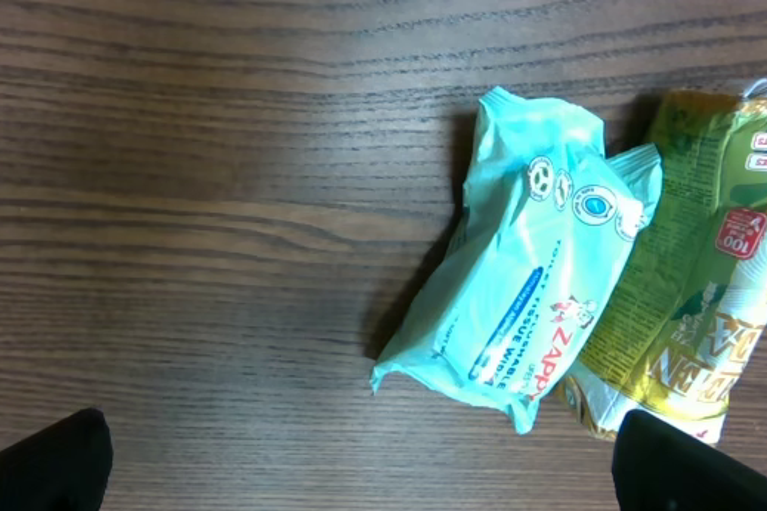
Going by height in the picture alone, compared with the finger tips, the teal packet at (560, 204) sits higher.
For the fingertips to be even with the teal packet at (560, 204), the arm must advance 3 inches.
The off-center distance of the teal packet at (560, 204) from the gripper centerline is 3 inches to the right.
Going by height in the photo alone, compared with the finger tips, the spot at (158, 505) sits lower.
